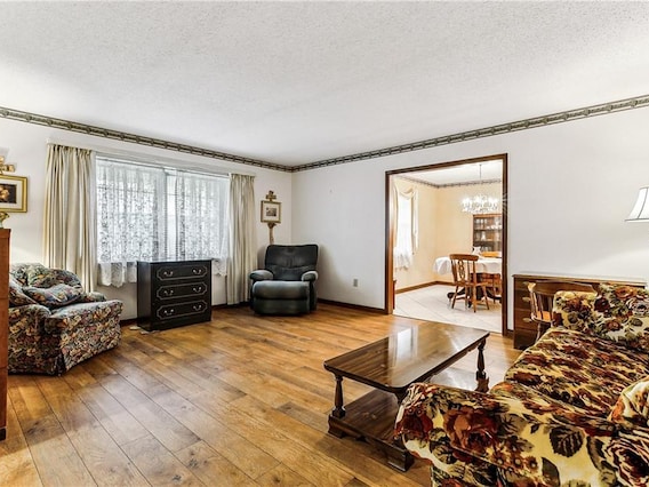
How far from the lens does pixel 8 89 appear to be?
9.98 feet

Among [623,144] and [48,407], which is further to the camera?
[623,144]

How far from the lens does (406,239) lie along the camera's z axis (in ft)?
23.3

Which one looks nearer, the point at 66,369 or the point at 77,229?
the point at 66,369

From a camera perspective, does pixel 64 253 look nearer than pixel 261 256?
Yes

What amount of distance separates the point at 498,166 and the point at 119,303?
594 centimetres

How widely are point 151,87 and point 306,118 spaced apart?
4.77 ft

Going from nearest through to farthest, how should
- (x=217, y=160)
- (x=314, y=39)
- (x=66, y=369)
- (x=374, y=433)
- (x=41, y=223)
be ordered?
(x=374, y=433) < (x=314, y=39) < (x=66, y=369) < (x=41, y=223) < (x=217, y=160)

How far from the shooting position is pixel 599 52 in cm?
223

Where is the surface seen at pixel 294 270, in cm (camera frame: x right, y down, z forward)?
(-48, 43, 546)

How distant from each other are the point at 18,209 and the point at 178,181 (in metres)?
1.71

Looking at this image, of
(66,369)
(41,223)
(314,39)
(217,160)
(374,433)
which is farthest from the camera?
(217,160)

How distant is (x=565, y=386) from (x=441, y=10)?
2008mm

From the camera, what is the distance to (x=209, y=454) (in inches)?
69.2

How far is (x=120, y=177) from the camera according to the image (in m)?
4.28

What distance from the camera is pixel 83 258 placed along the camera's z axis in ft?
12.9

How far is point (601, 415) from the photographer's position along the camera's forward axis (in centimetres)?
127

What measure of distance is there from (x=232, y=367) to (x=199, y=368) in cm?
27

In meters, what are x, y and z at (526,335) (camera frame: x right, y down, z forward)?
(2.02, 0.92, 3.32)

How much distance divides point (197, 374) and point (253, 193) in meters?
3.38

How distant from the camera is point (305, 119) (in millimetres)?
3666

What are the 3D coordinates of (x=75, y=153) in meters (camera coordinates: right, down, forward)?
(-2.77, -1.00, 3.91)

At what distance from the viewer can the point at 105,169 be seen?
417 cm
